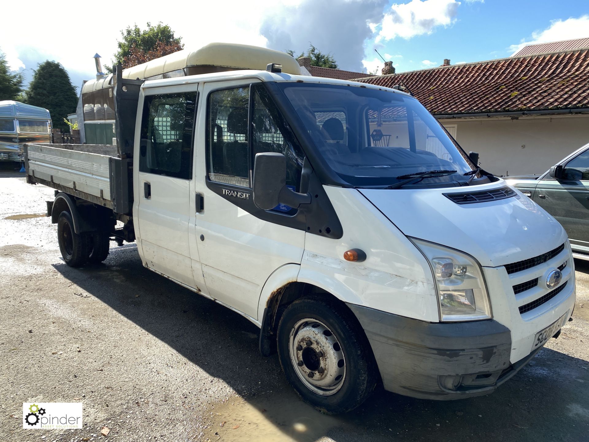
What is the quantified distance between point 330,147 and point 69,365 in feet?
9.39

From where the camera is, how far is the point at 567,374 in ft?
12.2

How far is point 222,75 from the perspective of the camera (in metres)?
3.64

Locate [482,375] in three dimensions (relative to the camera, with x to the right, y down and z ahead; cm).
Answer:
(111, 91, 261)

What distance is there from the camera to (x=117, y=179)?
474 centimetres

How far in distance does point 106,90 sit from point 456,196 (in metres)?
9.51

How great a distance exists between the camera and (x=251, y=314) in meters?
3.60

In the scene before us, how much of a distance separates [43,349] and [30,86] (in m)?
52.2

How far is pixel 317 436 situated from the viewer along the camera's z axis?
2.92m

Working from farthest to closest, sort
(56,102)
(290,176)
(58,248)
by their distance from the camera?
(56,102), (58,248), (290,176)

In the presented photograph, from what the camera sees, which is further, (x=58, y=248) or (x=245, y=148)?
(x=58, y=248)

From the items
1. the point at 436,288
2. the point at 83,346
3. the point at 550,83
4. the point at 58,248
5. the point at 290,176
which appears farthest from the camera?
the point at 550,83

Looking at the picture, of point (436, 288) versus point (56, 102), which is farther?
point (56, 102)

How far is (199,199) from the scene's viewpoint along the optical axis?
3.84m

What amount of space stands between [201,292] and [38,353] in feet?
4.99

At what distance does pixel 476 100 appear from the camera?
46.9ft

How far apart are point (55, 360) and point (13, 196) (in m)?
12.2

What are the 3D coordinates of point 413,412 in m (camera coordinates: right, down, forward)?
(0.85, 1.38, 3.19)

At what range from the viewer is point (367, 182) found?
2883mm

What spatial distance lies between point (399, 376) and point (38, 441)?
2356 mm

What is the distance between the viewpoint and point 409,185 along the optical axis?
2.93 metres

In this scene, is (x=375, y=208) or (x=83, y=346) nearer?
(x=375, y=208)

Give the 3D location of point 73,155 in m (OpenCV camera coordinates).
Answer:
(-2.91, -0.87, 5.85)
